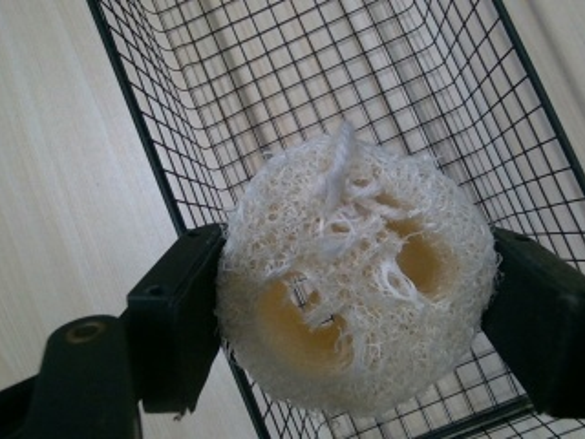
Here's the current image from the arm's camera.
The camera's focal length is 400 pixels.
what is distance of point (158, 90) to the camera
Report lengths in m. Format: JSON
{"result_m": 0.244}

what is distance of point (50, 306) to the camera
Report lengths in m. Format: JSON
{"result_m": 0.248}

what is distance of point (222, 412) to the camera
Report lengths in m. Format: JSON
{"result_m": 0.232}

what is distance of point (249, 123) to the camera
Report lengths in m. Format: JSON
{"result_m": 0.233}

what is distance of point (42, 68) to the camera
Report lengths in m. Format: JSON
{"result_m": 0.255}

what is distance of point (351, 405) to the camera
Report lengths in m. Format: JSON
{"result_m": 0.076}

